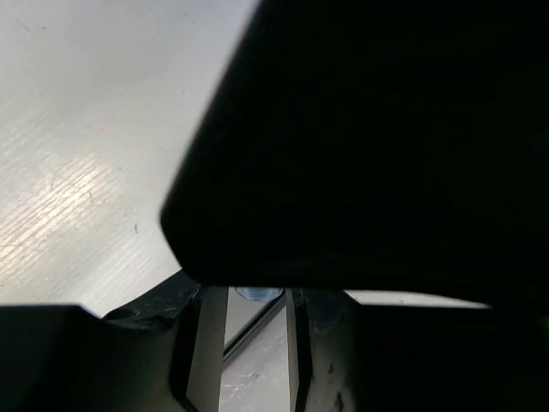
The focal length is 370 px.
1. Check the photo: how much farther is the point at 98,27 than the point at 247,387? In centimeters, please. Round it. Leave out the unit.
12
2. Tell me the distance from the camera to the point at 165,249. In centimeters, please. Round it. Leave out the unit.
26
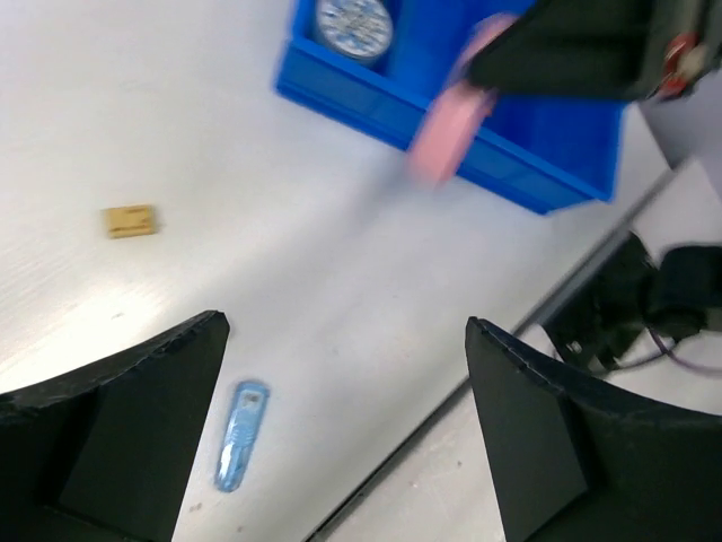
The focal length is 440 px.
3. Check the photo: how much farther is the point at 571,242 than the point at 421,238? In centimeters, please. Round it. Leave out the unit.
8
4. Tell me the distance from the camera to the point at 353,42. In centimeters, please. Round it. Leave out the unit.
35
